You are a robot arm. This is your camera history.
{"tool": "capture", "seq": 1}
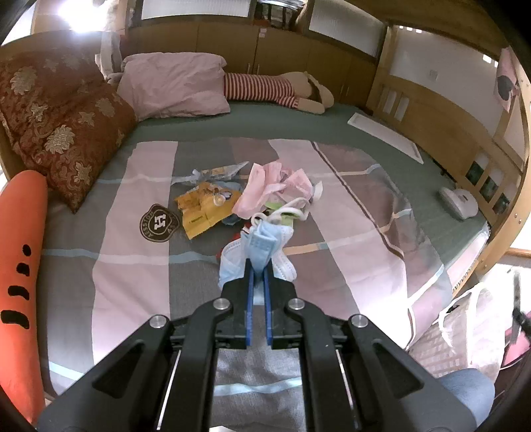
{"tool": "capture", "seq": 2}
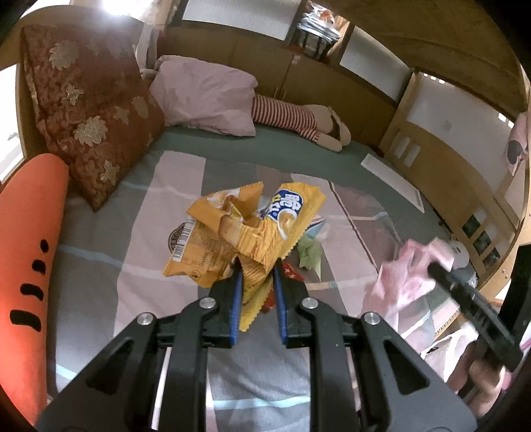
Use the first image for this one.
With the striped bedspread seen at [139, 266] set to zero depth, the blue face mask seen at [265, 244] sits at -0.145 m.
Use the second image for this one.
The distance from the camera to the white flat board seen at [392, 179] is 1.069 m.
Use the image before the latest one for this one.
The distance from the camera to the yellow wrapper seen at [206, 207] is 0.289 m.
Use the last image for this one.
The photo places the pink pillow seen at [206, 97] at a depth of 0.705 m.
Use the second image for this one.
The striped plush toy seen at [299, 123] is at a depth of 1.005 m.
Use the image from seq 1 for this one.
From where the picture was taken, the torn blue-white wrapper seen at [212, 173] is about 0.419 m away.
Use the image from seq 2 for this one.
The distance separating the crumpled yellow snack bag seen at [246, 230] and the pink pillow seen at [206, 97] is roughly 0.786 m.
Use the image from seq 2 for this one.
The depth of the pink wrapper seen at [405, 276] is 0.156 m.
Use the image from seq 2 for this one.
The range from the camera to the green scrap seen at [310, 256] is 0.405 m.
